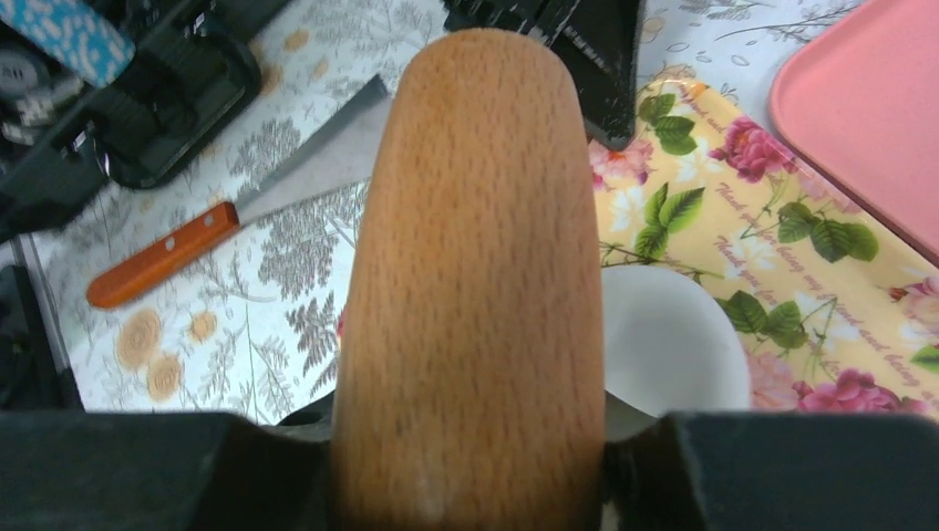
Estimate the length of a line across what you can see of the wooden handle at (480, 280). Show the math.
Real span ~ 3.5 cm
Endpoints: (351, 280), (599, 280)
Span in pixels = 599 - 351 = 248 px
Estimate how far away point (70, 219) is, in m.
0.381
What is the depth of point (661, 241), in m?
0.216
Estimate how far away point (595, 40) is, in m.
0.191
